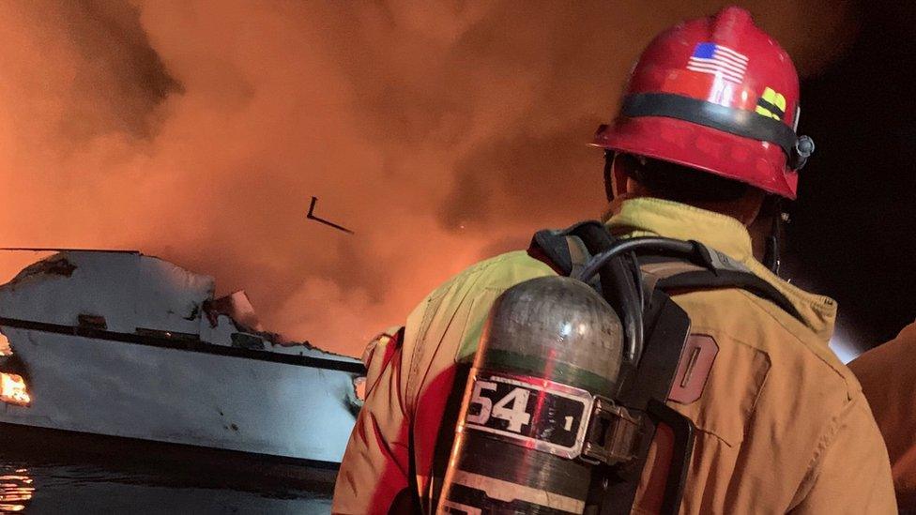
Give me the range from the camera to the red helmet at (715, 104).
43.9 inches.
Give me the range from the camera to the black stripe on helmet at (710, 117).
43.8 inches.
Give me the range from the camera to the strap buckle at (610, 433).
32.1 inches.
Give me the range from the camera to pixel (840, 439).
31.9 inches.
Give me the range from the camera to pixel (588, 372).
32.1 inches.
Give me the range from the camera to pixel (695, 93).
44.2 inches.
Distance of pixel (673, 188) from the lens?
42.5 inches.
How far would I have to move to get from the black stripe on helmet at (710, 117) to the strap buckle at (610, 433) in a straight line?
19.9 inches.
